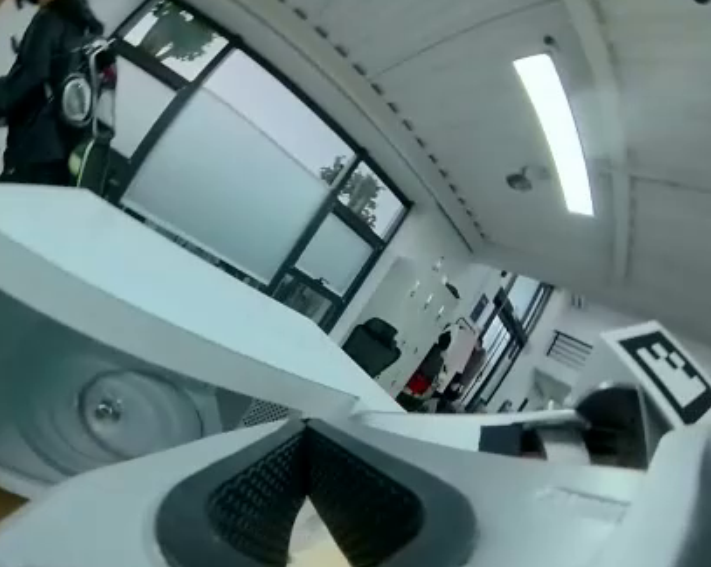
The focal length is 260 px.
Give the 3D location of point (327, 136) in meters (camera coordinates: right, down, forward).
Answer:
(-0.247, -1.557, 2.600)

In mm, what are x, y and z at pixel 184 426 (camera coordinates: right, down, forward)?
(-233, 205, 289)

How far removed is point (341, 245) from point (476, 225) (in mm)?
1936

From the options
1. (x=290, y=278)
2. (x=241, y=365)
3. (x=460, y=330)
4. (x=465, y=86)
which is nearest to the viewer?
(x=241, y=365)

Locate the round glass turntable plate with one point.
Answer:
(109, 412)

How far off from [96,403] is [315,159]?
2.793 metres

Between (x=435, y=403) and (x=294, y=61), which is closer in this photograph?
(x=294, y=61)

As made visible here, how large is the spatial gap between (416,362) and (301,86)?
10.751 ft

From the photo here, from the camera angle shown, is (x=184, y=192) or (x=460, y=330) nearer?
(x=184, y=192)

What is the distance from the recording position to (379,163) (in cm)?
296.4

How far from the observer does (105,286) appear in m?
0.108

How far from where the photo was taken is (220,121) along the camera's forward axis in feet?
6.551

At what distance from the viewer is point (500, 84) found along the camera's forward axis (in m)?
1.595

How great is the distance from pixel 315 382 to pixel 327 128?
2943 millimetres

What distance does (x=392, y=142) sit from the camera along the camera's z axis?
2591 mm

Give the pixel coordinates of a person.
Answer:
[49,81]

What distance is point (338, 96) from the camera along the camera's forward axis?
2.304 meters

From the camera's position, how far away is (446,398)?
369.8 centimetres

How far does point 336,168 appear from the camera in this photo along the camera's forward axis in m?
2.739
